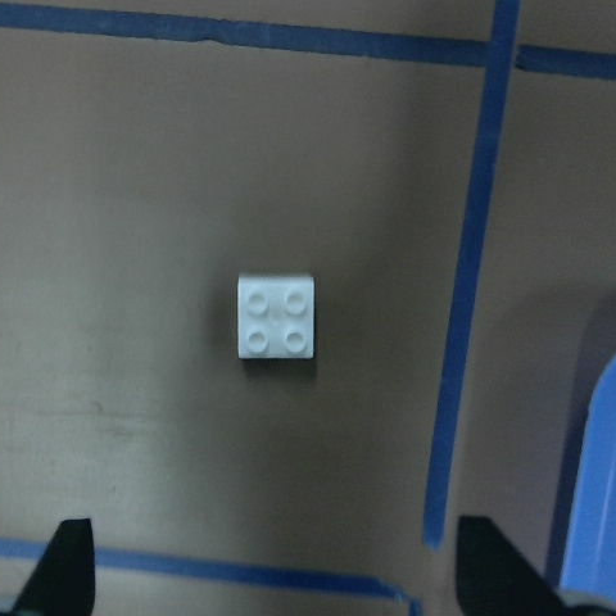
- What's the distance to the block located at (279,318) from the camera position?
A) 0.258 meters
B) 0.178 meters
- A
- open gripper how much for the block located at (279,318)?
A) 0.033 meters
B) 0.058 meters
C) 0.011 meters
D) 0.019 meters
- A
